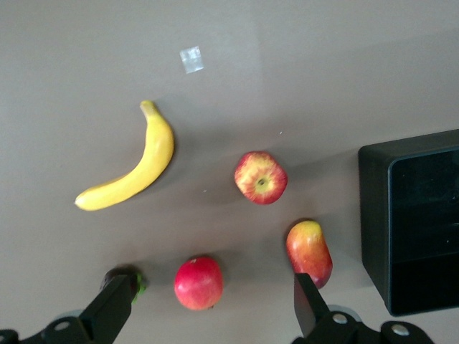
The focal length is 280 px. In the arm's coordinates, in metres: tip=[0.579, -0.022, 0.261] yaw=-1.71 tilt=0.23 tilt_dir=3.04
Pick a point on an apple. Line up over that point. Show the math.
Apple: pixel (260, 178)
Spot straight below the gripper: (222, 160)
Error right in the picture ≈ 0.051 m
Error up in the picture ≈ -0.010 m
Picture right, in the arm's axes = (cos(yaw), sin(yaw)) = (cos(-1.71), sin(-1.71)) = (-0.139, -0.990)
Picture up, in the arm's axes = (-sin(yaw), cos(yaw)) = (0.990, -0.139)
Move = error right × picture right + error up × picture up = 0.051 × (-0.139, -0.990) + (-0.010) × (0.990, -0.139) = (-0.017, -0.049) m
New position = tip + move = (0.579, -0.022) + (-0.017, -0.049) = (0.562, -0.071) m
Distance to move = √((-0.017)² + (-0.049)²) = 0.052 m
Lined up already (within 0.02 m)? 0.052 ≥ 0.02, so no
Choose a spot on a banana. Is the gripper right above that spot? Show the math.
Banana: pixel (101, 196)
Spot straight below the gripper: (222, 160)
Error right in the picture ≈ -0.175 m
Error up in the picture ≈ -0.040 m
Picture right, in the arm's axes = (cos(yaw), sin(yaw)) = (cos(-1.71), sin(-1.71)) = (-0.139, -0.990)
Picture up, in the arm's axes = (-sin(yaw), cos(yaw)) = (0.990, -0.139)
Move = error right × picture right + error up × picture up = -0.175 × (-0.139, -0.990) + (-0.040) × (0.990, -0.139) = (-0.015, 0.179) m
New position = tip + move = (0.579, -0.022) + (-0.015, 0.179) = (0.564, 0.157) m
Distance to move = √((-0.015)² + 0.179²) = 0.180 m
Lined up (within 0.02 m)? 0.180 ≥ 0.02, so no
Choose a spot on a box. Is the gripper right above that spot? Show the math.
Box: pixel (409, 175)
Spot straight below the gripper: (222, 160)
Error right in the picture ≈ 0.293 m
Error up in the picture ≈ -0.034 m
Picture right, in the arm's axes = (cos(yaw), sin(yaw)) = (cos(-1.71), sin(-1.71)) = (-0.139, -0.990)
Picture up, in the arm's axes = (-sin(yaw), cos(yaw)) = (0.990, -0.139)
Move = error right × picture right + error up × picture up = 0.293 × (-0.139, -0.990) + (-0.034) × (0.990, -0.139) = (-0.074, -0.285) m
New position = tip + move = (0.579, -0.022) + (-0.074, -0.285) = (0.505, -0.307) m
Distance to move = √((-0.074)² + (-0.285)²) = 0.294 m
Lined up (within 0.02 m)? 0.294 ≥ 0.02, so no
